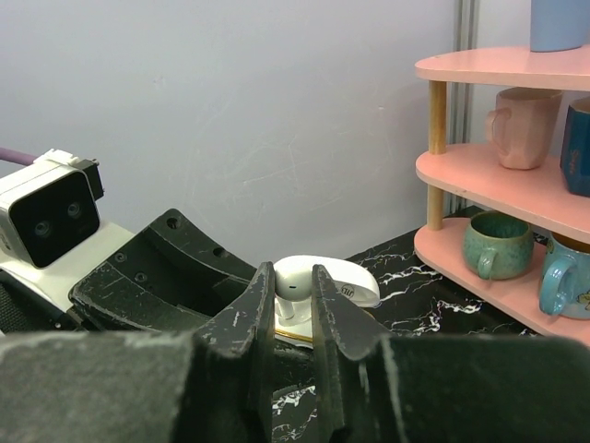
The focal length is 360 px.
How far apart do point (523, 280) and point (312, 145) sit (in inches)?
16.71

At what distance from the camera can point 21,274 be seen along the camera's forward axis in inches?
6.96

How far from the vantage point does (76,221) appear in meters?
0.19

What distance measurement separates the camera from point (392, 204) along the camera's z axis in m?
0.81

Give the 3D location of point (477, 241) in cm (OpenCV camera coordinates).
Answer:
(28.3, 2.5, 57.0)

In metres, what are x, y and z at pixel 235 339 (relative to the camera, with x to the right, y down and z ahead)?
(-0.013, 0.024, 0.076)

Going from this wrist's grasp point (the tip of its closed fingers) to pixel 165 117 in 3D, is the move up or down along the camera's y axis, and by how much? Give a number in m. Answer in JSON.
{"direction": "up", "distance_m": 0.188}

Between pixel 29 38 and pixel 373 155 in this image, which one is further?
pixel 373 155

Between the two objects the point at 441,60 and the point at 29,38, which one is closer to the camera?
the point at 29,38

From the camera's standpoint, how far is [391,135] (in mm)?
742

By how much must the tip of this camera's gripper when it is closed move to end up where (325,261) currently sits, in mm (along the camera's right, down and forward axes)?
(14, -4, 9)

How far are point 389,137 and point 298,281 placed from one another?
0.65 m

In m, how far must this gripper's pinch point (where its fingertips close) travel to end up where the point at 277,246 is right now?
0.59

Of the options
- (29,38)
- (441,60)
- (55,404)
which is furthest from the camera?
(441,60)

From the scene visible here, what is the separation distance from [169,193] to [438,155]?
48.4 cm

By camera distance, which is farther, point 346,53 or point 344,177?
point 344,177

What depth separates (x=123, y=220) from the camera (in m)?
0.60

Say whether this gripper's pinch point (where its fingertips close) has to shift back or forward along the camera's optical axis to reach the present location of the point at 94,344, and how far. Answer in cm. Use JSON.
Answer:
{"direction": "back", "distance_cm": 11.5}

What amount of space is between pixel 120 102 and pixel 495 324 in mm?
659

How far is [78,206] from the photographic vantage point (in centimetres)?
18.9

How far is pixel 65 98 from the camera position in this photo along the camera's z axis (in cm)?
50.1

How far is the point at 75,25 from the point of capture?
0.47 meters

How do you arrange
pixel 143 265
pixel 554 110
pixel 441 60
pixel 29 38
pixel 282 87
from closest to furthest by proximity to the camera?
pixel 143 265, pixel 29 38, pixel 554 110, pixel 441 60, pixel 282 87

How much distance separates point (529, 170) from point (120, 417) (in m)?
0.65

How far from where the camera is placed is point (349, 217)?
2.567 feet

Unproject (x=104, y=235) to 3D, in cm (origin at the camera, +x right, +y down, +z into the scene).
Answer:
(-11.1, 0.6, 20.6)
